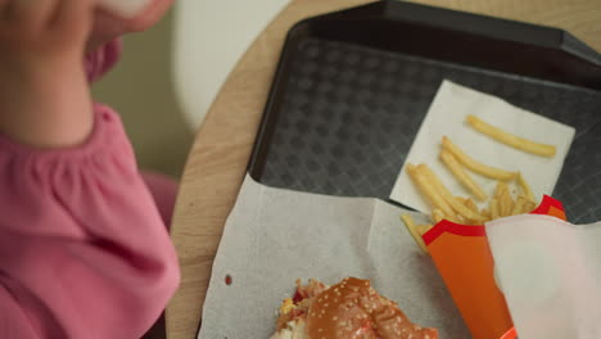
Operator: The white napkin seen at (482,144) is how far from the camera?
Robot: That's 32.0 inches.
Operator: Estimate how far from the lens the french fry seen at (511,138) is.
Robot: 31.8 inches from the camera.
Operator: the depth at the point at (599,18)?
Robot: Somewhere near 33.3 inches.
Operator: How far away does the point at (444,0) sit from the point where this was shot?
Robot: 32.8 inches from the camera.
